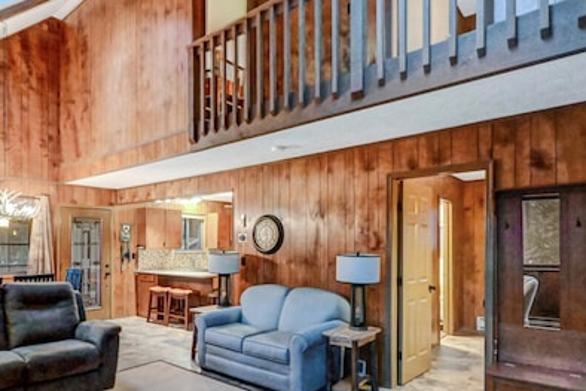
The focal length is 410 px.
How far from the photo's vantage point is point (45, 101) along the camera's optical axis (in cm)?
656

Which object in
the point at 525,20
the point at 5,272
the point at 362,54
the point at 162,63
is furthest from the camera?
the point at 5,272

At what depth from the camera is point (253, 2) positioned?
589 cm

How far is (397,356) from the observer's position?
409 centimetres

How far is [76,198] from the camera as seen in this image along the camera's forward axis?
6.68 meters

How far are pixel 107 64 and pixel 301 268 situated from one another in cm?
413

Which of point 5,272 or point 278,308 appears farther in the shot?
point 5,272

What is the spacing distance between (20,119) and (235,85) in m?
4.39

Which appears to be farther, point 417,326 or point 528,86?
point 417,326

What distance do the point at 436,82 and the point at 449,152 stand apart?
119 centimetres

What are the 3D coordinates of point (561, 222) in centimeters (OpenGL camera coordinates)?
(193, -23, -329)

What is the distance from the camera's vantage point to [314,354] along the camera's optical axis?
368cm

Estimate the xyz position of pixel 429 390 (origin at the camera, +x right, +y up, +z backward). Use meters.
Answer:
(1.29, -1.90, -3.96)

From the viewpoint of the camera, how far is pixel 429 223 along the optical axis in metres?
5.00

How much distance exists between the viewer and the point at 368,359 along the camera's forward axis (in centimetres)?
405

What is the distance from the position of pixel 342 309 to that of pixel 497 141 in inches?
80.3

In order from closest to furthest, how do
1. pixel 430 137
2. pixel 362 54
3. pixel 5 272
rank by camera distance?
1. pixel 362 54
2. pixel 430 137
3. pixel 5 272

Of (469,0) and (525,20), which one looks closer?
(525,20)

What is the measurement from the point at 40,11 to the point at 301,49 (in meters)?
5.13

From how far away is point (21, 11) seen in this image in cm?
509

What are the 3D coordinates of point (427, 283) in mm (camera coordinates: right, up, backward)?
(1498, -1030, -4816)

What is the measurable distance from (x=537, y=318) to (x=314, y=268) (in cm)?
209

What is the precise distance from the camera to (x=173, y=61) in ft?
16.1
